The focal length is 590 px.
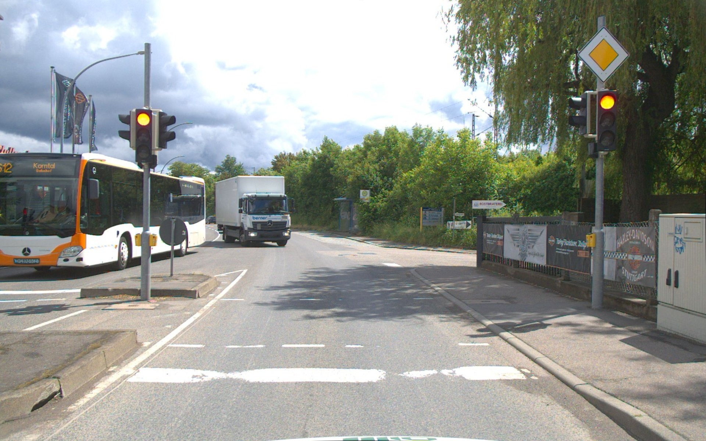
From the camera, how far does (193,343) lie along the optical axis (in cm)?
704

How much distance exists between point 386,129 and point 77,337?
4662 cm

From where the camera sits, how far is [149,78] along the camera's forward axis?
1023cm

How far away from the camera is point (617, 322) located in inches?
312

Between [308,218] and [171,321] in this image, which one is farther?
[308,218]

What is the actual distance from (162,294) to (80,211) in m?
5.10

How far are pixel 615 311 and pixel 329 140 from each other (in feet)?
181

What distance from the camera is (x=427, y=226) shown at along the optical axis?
121 ft

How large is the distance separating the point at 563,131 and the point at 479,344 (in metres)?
13.0

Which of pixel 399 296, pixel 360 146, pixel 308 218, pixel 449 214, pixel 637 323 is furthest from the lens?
pixel 308 218

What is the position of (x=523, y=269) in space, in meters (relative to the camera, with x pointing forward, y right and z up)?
(13.55, 3.76, -1.14)

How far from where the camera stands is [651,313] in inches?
324

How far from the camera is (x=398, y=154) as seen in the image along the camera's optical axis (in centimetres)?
4806

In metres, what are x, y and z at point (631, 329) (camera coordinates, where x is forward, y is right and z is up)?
(7.43, 3.41, -1.34)

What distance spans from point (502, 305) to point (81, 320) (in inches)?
251

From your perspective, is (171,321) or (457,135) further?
(457,135)

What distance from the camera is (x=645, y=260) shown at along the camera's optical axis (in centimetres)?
846

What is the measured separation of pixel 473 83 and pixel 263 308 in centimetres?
1191

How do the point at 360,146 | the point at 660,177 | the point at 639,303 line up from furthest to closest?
the point at 360,146 > the point at 660,177 > the point at 639,303

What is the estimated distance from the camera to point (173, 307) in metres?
9.69

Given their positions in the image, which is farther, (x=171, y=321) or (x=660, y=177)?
(x=660, y=177)

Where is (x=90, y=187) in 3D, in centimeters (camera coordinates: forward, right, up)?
(1438, -650, 68)

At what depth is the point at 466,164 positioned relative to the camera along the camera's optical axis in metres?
35.2
